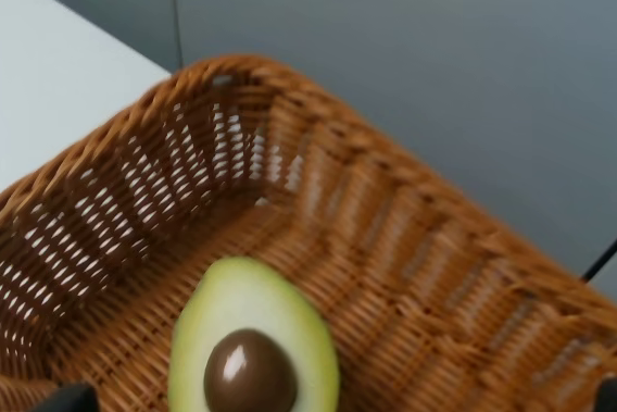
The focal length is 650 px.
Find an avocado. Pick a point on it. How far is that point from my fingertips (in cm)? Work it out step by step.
Where the fingertips would meet: at (346, 404), depth ≈ 12.0 cm
Avocado: at (254, 372), depth ≈ 22.9 cm
Forward = object depth − fingertip depth = 22.9 − 12.0 = 10.9 cm
Right of the fingertips ≈ -2.8 cm
Down from the fingertips ≈ 1.7 cm
Distance = √(forward² + right² + down²) = √(10.9² + (-2.8)² + 1.7²) = 11.4 cm
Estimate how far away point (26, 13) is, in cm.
40.2
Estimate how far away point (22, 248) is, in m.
0.257
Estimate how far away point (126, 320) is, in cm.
29.4
